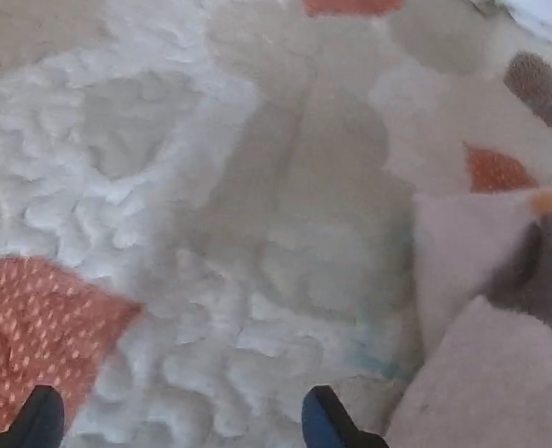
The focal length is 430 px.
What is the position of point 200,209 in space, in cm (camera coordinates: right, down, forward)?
(-3.1, -0.6, 17.6)

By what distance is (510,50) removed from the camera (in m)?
0.28

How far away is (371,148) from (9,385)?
196 millimetres

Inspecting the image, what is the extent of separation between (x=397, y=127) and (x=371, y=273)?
90 millimetres

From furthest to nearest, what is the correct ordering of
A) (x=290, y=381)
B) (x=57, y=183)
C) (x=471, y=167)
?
(x=471, y=167) > (x=57, y=183) > (x=290, y=381)

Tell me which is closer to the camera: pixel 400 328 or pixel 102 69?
pixel 400 328

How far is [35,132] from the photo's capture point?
18.5 centimetres

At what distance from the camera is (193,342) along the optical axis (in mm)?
150

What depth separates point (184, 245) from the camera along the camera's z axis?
16.7 cm

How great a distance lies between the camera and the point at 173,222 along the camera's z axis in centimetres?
17.0

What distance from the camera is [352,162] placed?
0.687 feet

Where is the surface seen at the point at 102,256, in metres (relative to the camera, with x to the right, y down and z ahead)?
(-0.068, 0.012, 0.160)

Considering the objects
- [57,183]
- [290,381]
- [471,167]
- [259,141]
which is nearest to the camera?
[290,381]

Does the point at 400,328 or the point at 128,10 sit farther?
the point at 128,10

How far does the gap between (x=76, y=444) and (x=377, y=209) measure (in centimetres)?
16.0

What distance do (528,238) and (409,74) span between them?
4.75 inches

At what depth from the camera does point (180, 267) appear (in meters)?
0.16

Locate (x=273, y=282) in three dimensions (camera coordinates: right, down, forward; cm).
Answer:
(-0.1, 2.3, 17.1)

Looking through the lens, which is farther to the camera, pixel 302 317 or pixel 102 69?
pixel 102 69

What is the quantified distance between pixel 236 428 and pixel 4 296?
0.10 metres

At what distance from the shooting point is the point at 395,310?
17.5 centimetres

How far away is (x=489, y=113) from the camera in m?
0.25

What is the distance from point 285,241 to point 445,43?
201mm
